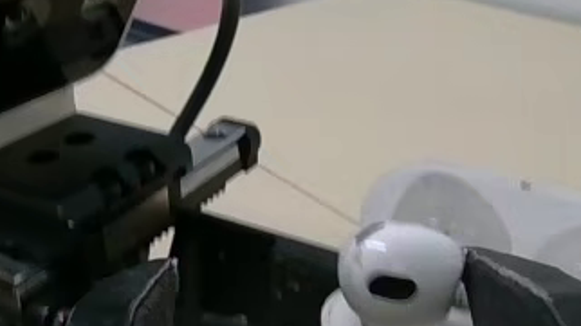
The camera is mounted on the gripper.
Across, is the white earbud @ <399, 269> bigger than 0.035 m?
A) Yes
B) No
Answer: B
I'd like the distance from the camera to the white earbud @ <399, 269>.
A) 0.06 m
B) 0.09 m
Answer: B
